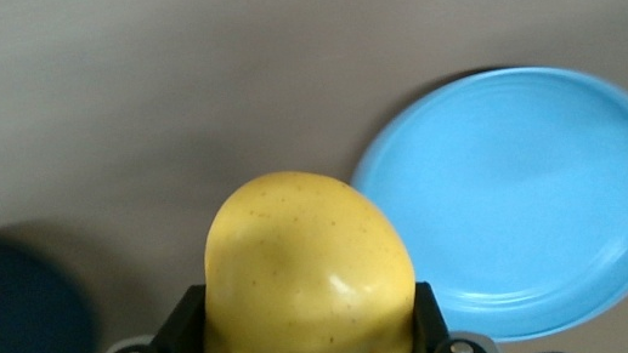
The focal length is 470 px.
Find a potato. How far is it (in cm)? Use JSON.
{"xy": [309, 295], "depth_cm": 12.5}
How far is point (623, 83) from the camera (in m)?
0.29
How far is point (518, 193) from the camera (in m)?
0.31
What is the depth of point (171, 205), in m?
0.33
